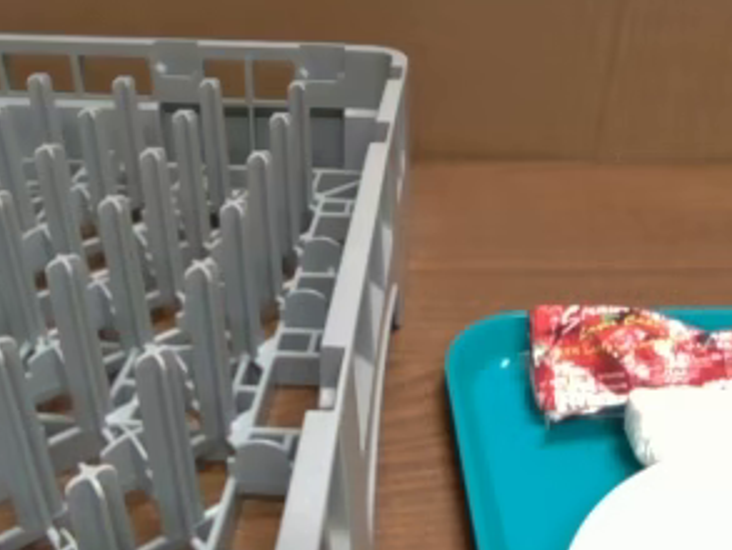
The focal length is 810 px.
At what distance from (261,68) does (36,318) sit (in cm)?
23.1

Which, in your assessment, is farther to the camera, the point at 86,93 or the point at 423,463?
the point at 86,93

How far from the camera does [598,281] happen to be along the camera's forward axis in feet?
1.526

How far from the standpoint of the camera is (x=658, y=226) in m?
0.523

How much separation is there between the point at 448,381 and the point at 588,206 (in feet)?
0.786

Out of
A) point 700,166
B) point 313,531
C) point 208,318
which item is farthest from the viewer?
point 700,166

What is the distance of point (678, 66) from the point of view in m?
0.578

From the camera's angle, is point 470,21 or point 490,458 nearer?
point 490,458

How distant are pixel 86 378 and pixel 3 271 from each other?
0.256 feet

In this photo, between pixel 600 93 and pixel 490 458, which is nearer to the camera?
pixel 490 458

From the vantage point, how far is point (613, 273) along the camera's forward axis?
47.4 cm

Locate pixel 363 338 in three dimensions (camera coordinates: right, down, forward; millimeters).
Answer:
(-1, 21, 271)

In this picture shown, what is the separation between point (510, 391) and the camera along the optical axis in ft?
1.237

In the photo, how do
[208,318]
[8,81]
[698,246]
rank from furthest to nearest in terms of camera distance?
1. [8,81]
2. [698,246]
3. [208,318]

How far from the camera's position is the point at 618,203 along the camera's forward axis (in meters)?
0.552

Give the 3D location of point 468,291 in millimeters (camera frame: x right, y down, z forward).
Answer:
(58, 9, 458)

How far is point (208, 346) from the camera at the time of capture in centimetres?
31.0

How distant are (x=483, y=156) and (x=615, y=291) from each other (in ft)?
0.638

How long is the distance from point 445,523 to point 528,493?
0.036m

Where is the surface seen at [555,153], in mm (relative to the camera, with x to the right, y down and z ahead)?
(145, -93, 615)

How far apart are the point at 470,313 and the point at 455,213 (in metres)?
0.117

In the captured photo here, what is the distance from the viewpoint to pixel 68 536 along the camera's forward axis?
0.298 meters

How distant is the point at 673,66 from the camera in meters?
0.578
